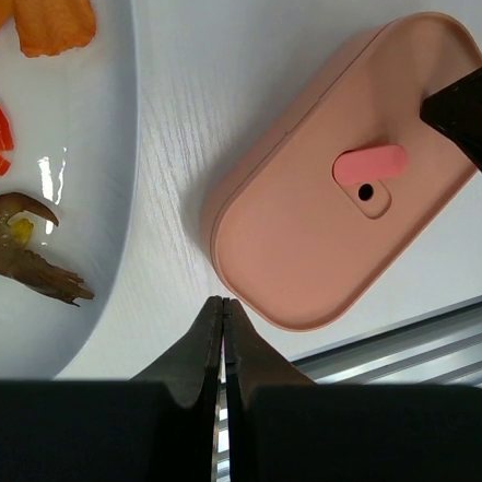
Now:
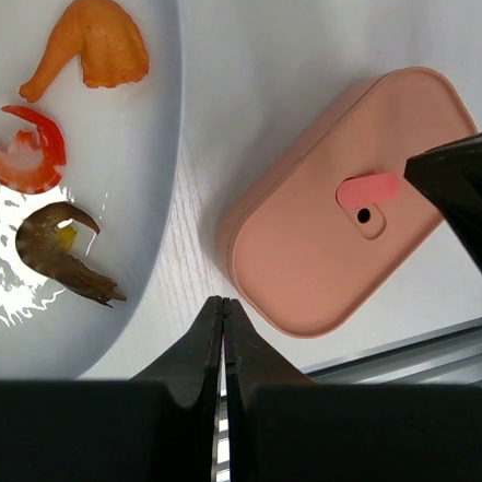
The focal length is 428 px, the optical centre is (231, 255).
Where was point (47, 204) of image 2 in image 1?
out of view
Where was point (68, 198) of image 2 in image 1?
[20, 187]
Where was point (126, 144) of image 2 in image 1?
[81, 121]
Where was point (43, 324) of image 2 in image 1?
[5, 326]
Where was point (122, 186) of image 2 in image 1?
[81, 170]
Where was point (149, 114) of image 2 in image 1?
[103, 84]
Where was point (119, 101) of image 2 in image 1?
[67, 70]
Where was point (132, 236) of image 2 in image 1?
[96, 226]
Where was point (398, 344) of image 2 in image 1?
[404, 324]
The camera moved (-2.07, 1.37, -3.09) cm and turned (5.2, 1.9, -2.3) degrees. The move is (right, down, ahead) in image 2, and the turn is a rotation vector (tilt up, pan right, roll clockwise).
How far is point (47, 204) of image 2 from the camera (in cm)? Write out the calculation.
Match in image 1: out of view, so can't triangulate
Estimated depth ≈ 25.3 cm
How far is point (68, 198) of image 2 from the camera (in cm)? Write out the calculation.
Match in image 1: (20, 187)
Lens distortion: small
Corrected for the turn = (20, 187) rotated by (-5.2, -1.9, 2.3) degrees = (7, 217)
Parallax in x = 7 - 68 = -61 px
Pixels from centre = 7 - 231 = -224 px
Depth = (focal length * move right - pixels from centre * move ahead) / parallax = (428 * (-2.07) - (-224) * (-3.09)) / (-61) = (-885.96 - 692.16) / (-61) = -1578.12 / (-61) = 25.9 cm
